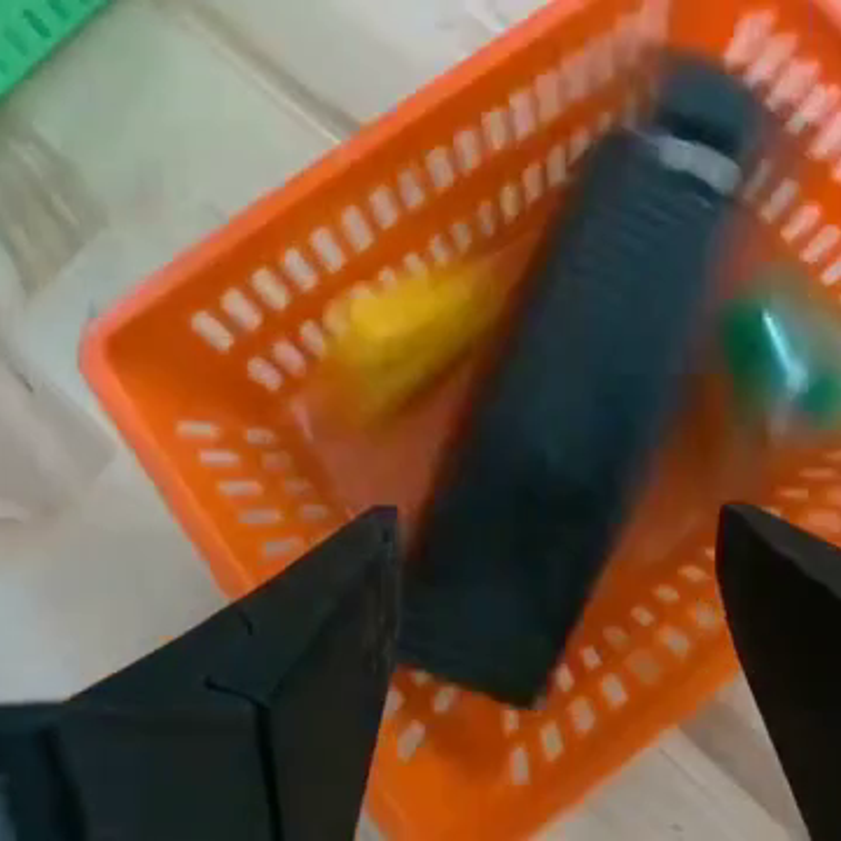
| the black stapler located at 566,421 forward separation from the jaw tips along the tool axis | 4.6 cm. |
